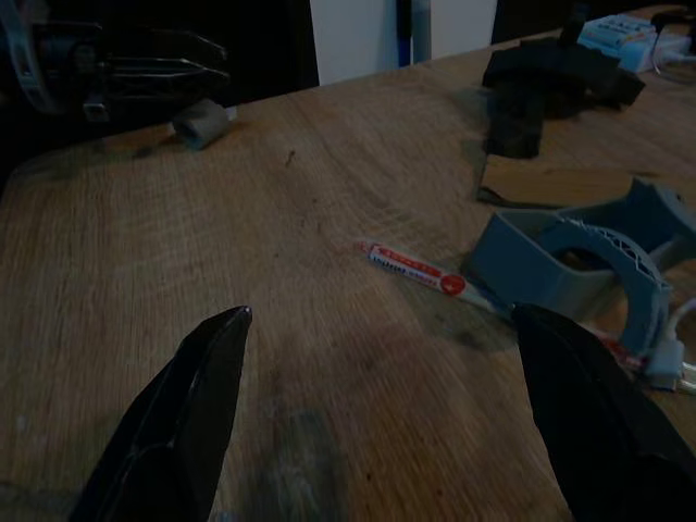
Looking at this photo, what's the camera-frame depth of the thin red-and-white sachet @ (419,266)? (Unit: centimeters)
Looks like 21.2 centimeters.

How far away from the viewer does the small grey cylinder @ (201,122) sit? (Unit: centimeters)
Estimated at 32.1 centimeters.

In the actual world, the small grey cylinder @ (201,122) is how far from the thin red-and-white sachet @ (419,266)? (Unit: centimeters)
Around 20.3 centimeters.

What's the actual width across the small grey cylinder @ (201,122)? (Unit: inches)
Maybe 1.5 inches.

